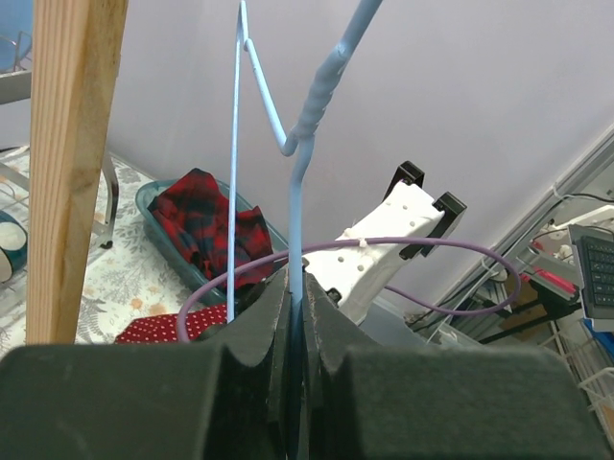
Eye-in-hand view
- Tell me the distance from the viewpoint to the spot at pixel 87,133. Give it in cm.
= 16.5
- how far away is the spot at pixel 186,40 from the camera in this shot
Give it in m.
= 0.809
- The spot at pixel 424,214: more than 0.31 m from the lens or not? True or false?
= True.
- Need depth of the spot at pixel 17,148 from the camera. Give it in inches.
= 32.9
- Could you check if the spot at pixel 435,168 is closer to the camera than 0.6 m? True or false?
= False.
